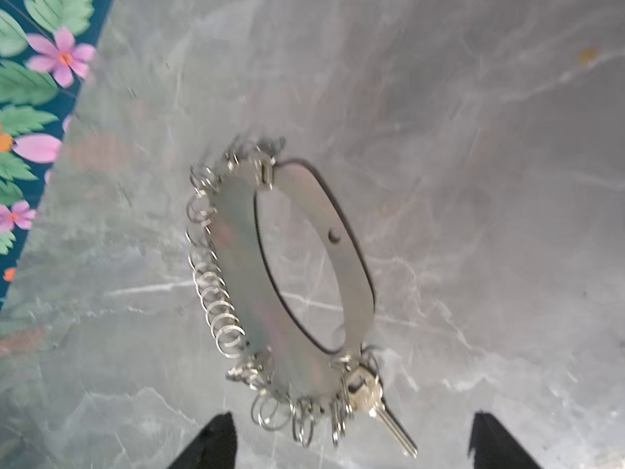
the translucent plate @ (236, 263) vs the keys @ (391, 423) farther: the translucent plate
the spot at pixel (502, 200) distance from lens: 150 millimeters
the spot at pixel (269, 311) compared to the spot at pixel (392, 289), nearer: the spot at pixel (392, 289)
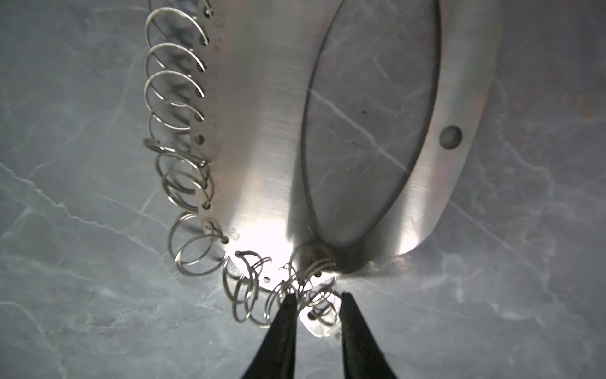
the spot at pixel (282, 136) distance from lens: 96 millimeters
the spot at pixel (414, 349) compared to the spot at pixel (507, 14), nearer: the spot at pixel (507, 14)
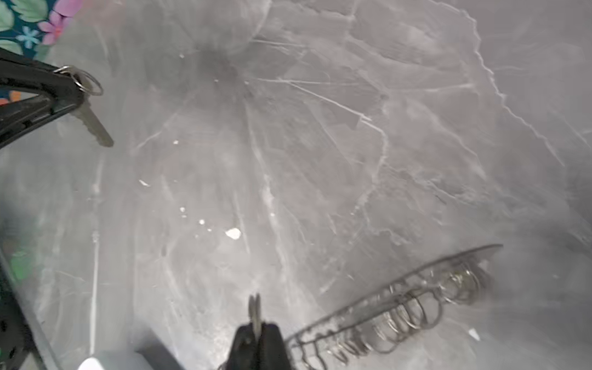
the spot at pixel (129, 282) distance from lens: 343 millimeters
the spot at pixel (454, 110) compared to the spot at pixel (48, 222), nearer: the spot at pixel (454, 110)
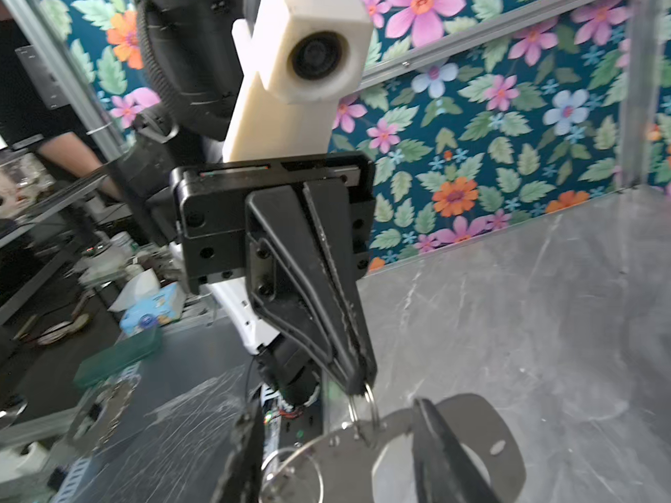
the spot at pixel (192, 497) distance from lens: 65 millimeters
the spot at pixel (41, 28) compared to the spot at pixel (623, 226), nearer: the spot at pixel (41, 28)
